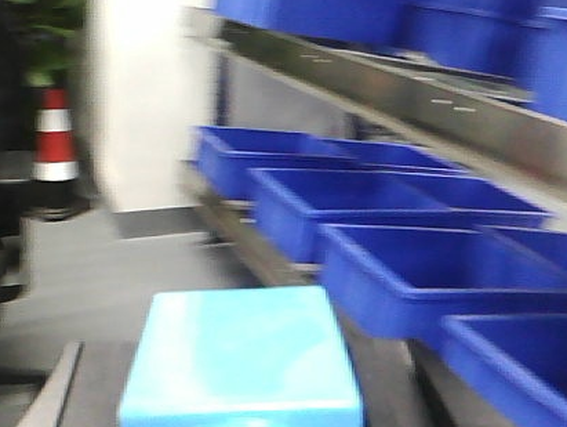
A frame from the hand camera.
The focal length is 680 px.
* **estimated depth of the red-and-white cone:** 1.5 m
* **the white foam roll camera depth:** not visible
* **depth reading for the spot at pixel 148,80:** 2.4 m
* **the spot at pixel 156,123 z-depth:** 2.4 m
